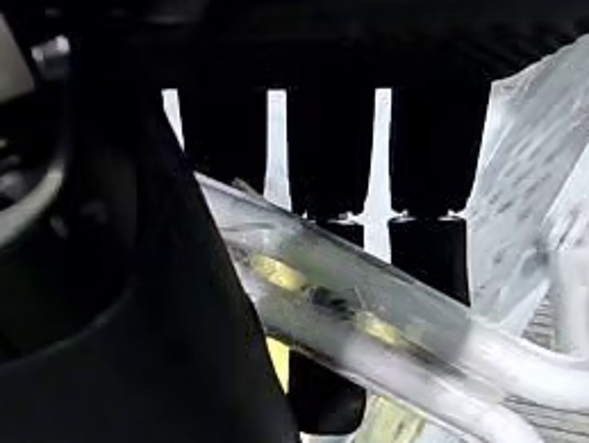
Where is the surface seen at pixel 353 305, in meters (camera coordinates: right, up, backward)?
(0.009, -0.012, -0.099)

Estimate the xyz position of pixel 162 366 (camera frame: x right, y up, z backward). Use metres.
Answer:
(-0.013, -0.015, -0.067)

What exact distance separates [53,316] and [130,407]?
0.044 feet

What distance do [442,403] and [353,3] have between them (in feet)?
0.20

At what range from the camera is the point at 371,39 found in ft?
0.22

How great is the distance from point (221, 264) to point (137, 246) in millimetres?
13

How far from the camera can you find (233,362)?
2.93 inches

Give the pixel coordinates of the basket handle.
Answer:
(462, 375)

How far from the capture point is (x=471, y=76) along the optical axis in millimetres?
81

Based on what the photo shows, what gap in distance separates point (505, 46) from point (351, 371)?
0.159 ft

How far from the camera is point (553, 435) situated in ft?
1.83

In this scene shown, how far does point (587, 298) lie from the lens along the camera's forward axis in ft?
0.45

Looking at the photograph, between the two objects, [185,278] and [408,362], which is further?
[408,362]

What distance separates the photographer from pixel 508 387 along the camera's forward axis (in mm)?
98

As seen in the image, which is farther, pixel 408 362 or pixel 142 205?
pixel 408 362

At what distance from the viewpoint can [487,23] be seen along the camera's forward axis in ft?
0.22

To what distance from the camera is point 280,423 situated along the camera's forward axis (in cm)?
8.4
